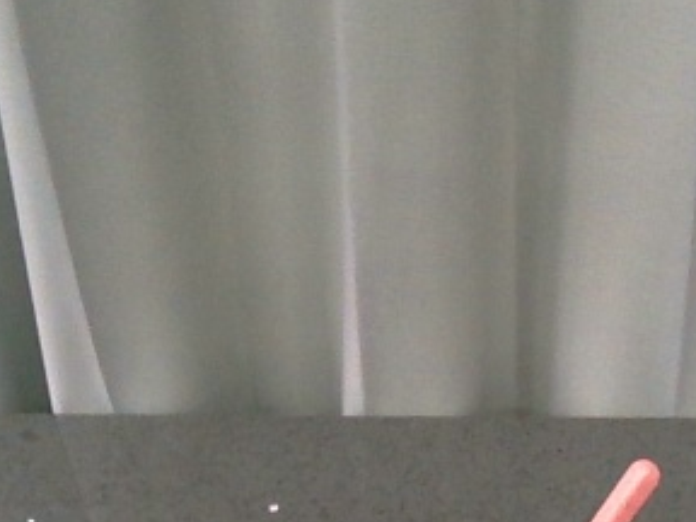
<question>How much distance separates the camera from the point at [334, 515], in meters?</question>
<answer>The camera is 0.568 m from the point at [334, 515].</answer>
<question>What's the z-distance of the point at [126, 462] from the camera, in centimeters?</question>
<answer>Approximately 63.3 cm.</answer>
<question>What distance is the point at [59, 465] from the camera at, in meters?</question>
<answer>It's roughly 0.640 m from the lens.</answer>
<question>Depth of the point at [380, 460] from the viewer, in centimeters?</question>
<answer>It's roughly 61.8 cm from the lens.</answer>
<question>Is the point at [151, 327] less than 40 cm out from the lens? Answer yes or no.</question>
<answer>No</answer>
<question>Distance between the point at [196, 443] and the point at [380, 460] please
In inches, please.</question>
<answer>They're about 4.9 in apart.</answer>
